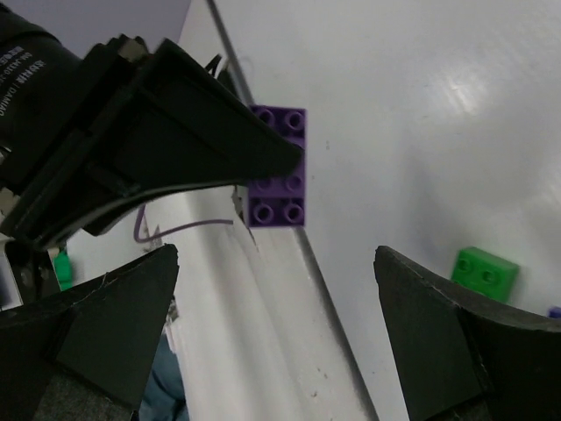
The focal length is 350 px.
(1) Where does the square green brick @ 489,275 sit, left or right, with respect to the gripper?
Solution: Right.
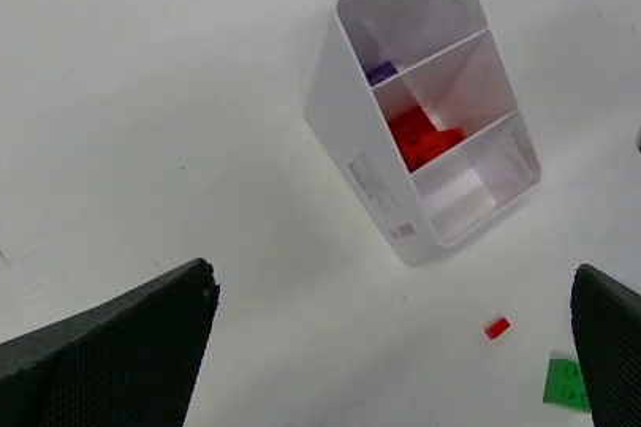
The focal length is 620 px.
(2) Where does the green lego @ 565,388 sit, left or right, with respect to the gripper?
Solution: Right.
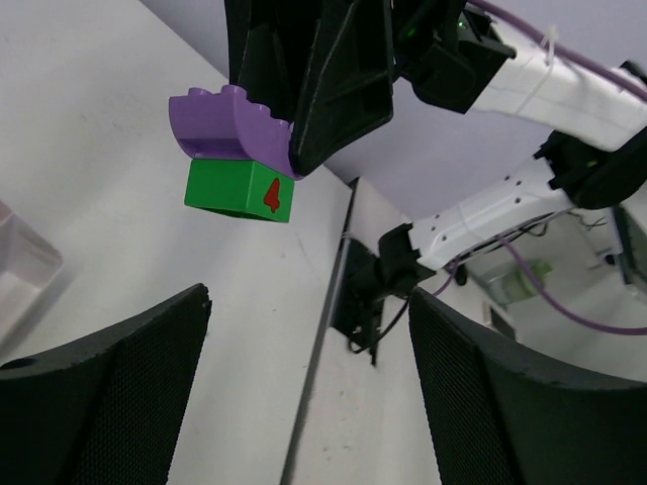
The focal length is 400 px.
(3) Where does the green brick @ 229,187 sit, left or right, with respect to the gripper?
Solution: Left.
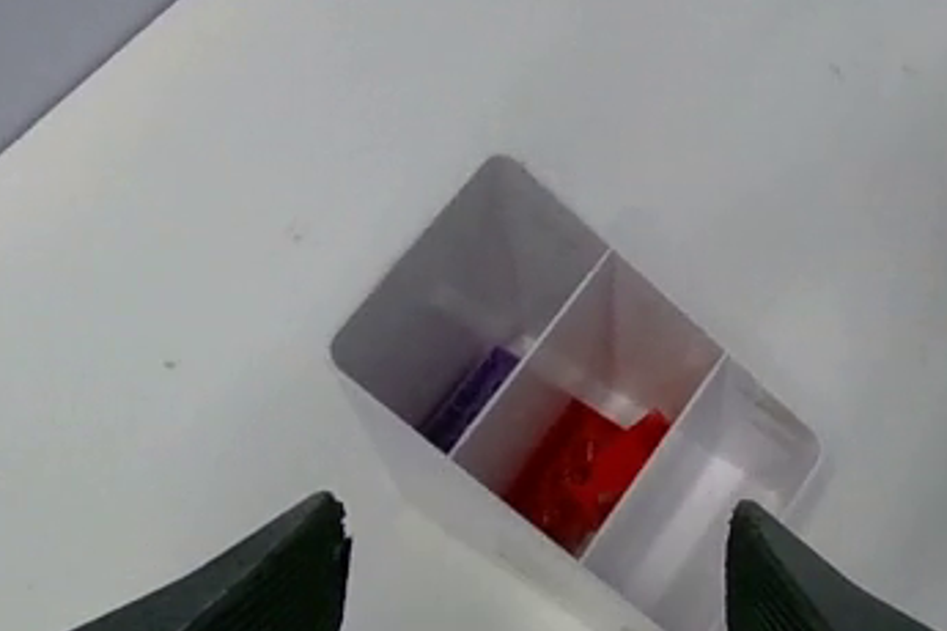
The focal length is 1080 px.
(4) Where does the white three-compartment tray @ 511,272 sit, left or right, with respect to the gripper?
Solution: Left.
